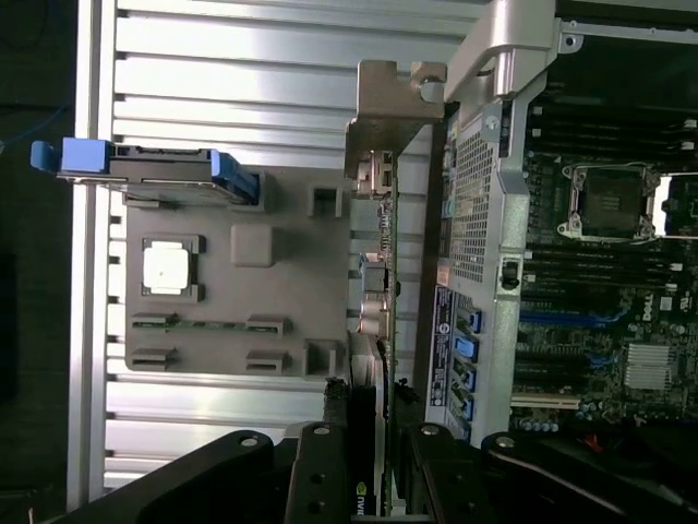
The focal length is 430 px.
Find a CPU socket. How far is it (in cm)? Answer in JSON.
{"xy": [612, 197], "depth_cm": 41.4}
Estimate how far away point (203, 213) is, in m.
0.417
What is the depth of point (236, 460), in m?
0.092
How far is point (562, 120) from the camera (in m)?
0.408
